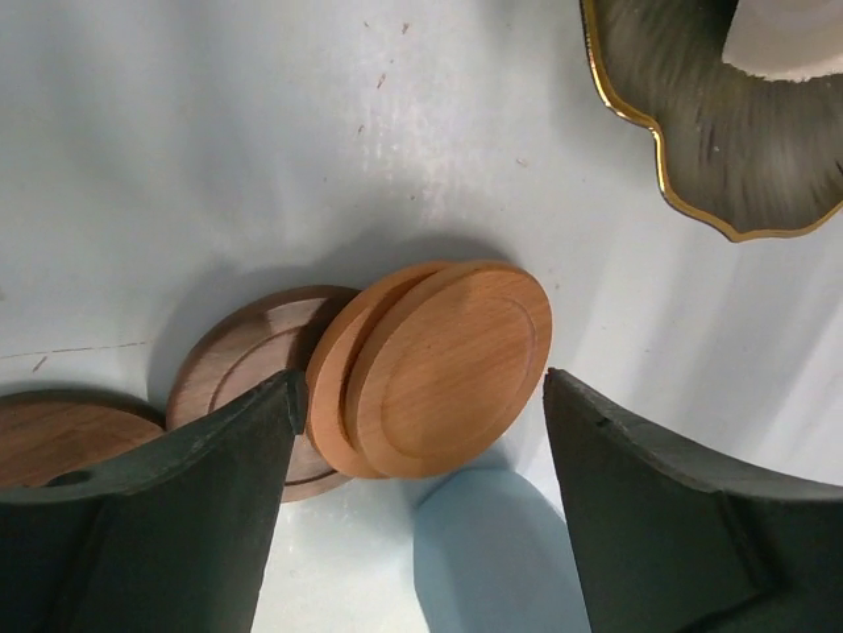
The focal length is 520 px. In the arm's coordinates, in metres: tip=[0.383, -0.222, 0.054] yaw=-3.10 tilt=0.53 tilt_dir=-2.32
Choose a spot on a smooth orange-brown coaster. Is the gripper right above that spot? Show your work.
Smooth orange-brown coaster: pixel (449, 368)
Going straight down, the gripper lands at: (396, 347)
Error right in the image ~ 0.021 m
Error up in the image ~ -0.018 m
Image right, in the arm's axes = (cos(yaw), sin(yaw)) = (cos(-3.10), sin(-3.10)) = (-0.999, -0.042)
Image up, in the arm's axes = (-sin(yaw), cos(yaw)) = (0.042, -0.999)
Move = error right * image right + error up * image up = 0.021 * (-0.999, -0.042) + (-0.018) * (0.042, -0.999) = (-0.022, 0.017) m
New position = tip + move = (0.383, -0.222) + (-0.022, 0.017) = (0.361, -0.205) m
Distance to move = sqrt((-0.022)**2 + 0.017**2) = 0.028 m
Lined up (within 0.02 m)? 0.028 >= 0.02, so no
